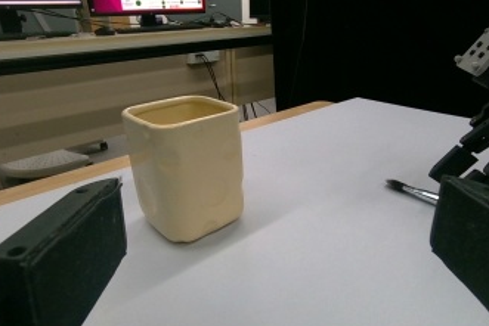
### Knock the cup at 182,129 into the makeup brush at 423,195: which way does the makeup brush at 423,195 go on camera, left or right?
right

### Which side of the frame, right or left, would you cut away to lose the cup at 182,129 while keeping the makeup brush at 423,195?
left

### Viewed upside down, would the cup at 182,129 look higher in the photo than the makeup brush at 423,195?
no

